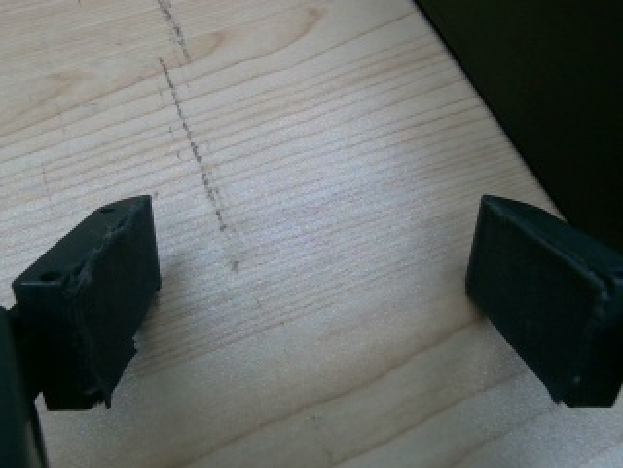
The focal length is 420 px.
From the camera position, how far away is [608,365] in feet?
0.23

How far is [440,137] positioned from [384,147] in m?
0.02

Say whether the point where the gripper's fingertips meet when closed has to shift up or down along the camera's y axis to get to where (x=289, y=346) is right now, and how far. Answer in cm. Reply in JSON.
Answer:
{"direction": "down", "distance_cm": 3.1}

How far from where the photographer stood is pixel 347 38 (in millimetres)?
142

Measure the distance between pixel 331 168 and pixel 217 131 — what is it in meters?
0.04

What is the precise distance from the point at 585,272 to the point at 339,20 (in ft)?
0.38

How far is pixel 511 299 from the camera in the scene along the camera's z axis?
0.283ft

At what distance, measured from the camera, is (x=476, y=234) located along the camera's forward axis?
9.5 cm

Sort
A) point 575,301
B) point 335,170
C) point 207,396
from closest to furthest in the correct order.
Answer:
1. point 575,301
2. point 207,396
3. point 335,170

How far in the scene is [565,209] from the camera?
11.8 cm

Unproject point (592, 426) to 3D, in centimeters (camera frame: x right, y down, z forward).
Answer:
(6.3, 4.3, 9.8)

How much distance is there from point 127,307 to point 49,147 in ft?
0.23

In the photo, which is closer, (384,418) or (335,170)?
(384,418)

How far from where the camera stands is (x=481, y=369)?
0.10 meters

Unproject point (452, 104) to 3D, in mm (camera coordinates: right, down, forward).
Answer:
(44, -40, 134)

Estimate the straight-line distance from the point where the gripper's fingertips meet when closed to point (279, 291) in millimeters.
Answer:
20

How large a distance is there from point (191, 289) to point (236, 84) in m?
0.07

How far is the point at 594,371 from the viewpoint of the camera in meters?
0.07

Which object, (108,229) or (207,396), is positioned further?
(207,396)

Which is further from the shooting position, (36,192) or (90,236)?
(36,192)

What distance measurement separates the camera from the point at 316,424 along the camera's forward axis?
0.309 ft

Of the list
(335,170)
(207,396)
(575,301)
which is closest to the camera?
(575,301)

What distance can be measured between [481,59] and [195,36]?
0.09 m

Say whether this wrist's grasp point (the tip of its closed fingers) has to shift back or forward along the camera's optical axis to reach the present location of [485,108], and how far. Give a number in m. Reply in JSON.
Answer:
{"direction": "forward", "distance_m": 0.026}

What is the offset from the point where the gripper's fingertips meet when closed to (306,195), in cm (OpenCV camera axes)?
(0.0, -0.6, 1.0)

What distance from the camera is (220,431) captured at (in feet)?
0.30

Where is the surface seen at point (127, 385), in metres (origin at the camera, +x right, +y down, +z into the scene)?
(-0.042, 0.035, 0.094)
